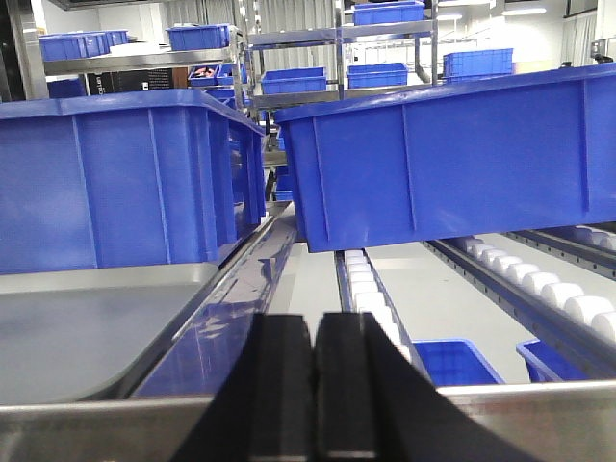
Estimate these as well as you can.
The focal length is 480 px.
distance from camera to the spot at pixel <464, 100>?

~0.526 m

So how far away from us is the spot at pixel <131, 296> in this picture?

~0.389 m

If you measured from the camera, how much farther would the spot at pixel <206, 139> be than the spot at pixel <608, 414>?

~0.281 m

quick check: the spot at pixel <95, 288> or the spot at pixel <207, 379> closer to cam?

the spot at pixel <207, 379>

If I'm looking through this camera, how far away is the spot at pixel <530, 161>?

~0.535 m

